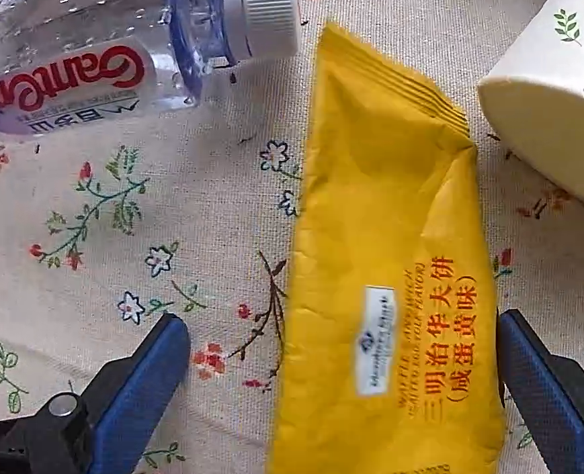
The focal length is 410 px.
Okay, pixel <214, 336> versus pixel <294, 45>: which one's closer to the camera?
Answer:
pixel <294, 45>
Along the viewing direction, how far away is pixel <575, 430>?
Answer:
0.06 m
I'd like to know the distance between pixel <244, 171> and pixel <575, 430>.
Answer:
0.11 m
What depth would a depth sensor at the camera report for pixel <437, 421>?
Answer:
0.09 m
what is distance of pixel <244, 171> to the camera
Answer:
0.12 m
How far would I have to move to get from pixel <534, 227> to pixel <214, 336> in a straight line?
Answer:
0.10 m
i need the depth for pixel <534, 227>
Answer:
0.11 m
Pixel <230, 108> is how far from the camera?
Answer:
0.12 m
